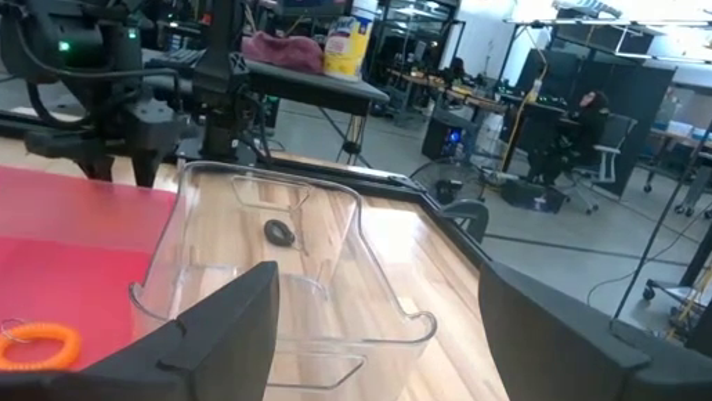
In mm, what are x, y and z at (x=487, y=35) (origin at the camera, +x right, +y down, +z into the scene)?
(1490, -1879, 5146)

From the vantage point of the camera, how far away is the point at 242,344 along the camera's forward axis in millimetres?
76

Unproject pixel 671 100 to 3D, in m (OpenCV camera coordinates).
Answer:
(3.033, -0.964, 4.390)

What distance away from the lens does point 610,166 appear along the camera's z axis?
4.508 m

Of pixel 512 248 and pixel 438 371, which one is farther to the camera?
pixel 512 248

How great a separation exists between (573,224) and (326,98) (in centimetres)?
367.7

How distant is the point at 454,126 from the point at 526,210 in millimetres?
1089

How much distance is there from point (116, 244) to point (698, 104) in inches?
209.43

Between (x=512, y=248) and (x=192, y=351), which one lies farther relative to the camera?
(x=512, y=248)

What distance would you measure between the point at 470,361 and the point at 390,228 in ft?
0.949

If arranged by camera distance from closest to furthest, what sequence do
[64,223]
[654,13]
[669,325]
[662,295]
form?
[64,223]
[669,325]
[662,295]
[654,13]

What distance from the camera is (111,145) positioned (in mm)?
454

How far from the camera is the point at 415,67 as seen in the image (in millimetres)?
5153

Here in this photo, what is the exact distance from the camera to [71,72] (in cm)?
38.1

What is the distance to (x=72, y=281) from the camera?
14.58 inches

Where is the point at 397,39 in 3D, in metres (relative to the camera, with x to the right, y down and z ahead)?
(0.469, -1.841, 5.146)

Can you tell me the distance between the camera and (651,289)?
2.823 m

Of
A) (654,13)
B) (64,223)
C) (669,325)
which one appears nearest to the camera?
(64,223)

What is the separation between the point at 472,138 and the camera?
4515 mm

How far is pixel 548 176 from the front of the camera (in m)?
4.488

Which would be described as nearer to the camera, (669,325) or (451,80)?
(669,325)

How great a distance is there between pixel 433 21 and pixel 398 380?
538.9cm

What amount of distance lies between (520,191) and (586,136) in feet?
3.157
